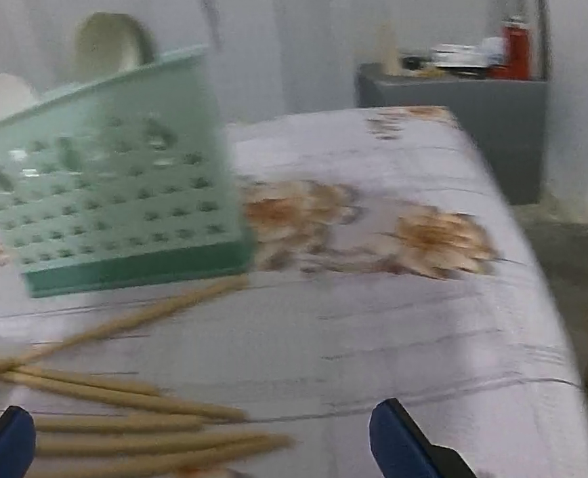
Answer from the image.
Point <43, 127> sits 21.2 centimetres from the camera.
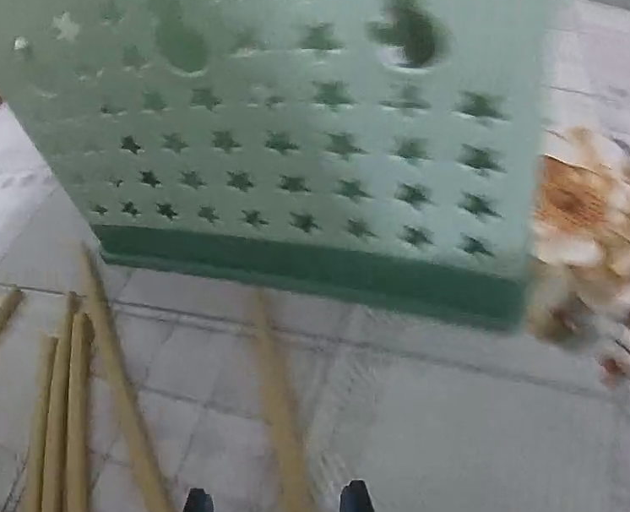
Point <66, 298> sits 21.9 centimetres from the camera.
